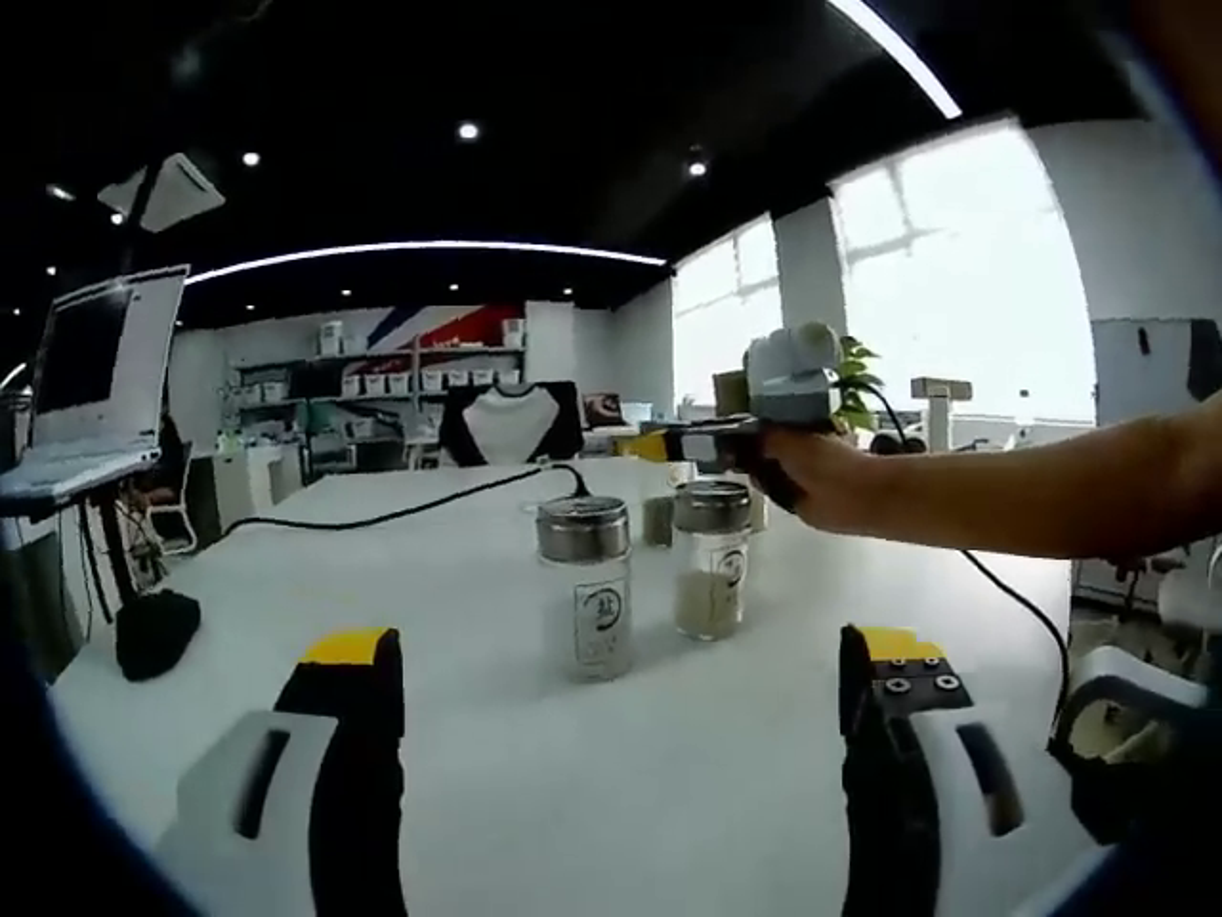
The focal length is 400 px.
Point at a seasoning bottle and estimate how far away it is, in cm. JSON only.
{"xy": [583, 530], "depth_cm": 17.9}
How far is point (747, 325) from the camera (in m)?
2.935
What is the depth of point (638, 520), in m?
0.461
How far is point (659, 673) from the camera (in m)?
0.179
